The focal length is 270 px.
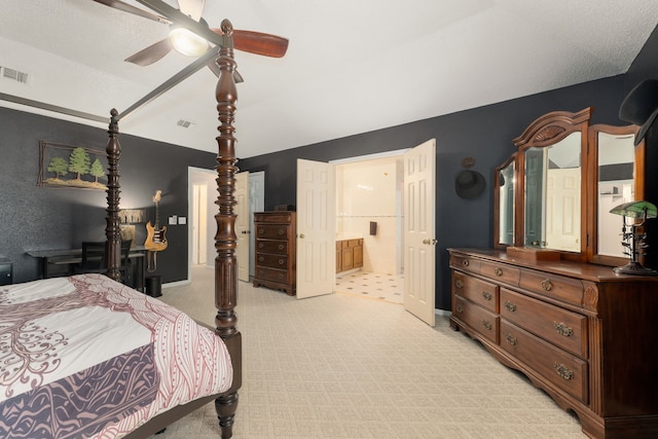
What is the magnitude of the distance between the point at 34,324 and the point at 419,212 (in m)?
3.40

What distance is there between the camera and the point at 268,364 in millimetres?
2367

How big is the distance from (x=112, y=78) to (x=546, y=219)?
5.38 m

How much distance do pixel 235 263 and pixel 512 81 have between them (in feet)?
11.0

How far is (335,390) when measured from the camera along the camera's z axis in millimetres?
2021

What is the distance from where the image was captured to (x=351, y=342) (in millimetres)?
2793

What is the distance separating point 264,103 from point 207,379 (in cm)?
409

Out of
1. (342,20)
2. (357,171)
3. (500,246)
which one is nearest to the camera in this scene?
(342,20)

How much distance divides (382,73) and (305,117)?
1557 millimetres

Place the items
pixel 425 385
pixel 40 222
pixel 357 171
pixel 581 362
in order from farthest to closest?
1. pixel 357 171
2. pixel 40 222
3. pixel 425 385
4. pixel 581 362

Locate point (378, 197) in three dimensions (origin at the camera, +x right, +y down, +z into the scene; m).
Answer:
(1.24, -0.53, 6.64)

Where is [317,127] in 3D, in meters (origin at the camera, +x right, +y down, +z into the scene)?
(-0.20, -1.56, 4.58)

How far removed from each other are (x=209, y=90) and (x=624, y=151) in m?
4.71

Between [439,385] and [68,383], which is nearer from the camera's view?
[68,383]

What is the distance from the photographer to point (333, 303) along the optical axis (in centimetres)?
409

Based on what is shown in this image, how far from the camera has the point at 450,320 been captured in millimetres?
3158

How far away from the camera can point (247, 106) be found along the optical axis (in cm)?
453

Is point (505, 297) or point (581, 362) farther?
point (505, 297)

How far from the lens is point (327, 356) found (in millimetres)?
2512

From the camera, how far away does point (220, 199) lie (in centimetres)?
152

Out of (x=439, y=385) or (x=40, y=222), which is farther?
(x=40, y=222)

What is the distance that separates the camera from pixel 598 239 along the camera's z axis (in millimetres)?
2121

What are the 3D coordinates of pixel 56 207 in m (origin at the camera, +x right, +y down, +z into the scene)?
(-3.86, -0.17, 3.79)
